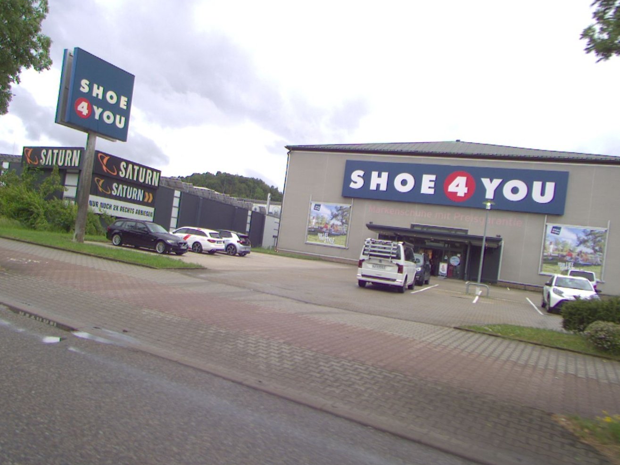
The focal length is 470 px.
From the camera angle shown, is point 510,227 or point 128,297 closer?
point 128,297

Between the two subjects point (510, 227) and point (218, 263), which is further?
point (510, 227)

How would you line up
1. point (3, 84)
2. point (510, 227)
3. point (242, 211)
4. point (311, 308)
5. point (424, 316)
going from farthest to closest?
point (242, 211) > point (510, 227) > point (3, 84) > point (424, 316) > point (311, 308)

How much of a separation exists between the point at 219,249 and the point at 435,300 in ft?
47.9

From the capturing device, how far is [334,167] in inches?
1737

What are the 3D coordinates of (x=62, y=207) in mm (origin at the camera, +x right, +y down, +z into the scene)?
(-15904, -1560, 29157)

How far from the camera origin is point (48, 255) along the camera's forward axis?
15.1 m

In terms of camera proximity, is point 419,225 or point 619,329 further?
point 419,225

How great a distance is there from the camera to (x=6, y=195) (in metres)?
28.6

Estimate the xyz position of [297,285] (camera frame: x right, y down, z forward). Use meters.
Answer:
(-0.47, 1.79, 16.26)

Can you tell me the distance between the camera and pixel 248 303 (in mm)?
10624

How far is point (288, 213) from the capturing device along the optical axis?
149 feet

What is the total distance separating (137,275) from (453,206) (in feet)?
105

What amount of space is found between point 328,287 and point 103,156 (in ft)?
85.1

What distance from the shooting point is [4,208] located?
26620 millimetres

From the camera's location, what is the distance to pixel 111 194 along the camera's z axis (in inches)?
1455

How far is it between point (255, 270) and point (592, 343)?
534 inches

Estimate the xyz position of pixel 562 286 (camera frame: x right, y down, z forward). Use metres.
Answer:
(10.07, 2.10, 19.02)

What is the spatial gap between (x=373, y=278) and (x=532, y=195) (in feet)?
81.6

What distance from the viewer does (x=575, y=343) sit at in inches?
388

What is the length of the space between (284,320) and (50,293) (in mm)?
4564

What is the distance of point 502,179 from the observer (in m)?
38.5

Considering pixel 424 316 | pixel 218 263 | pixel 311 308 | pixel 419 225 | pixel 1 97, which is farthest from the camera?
pixel 419 225
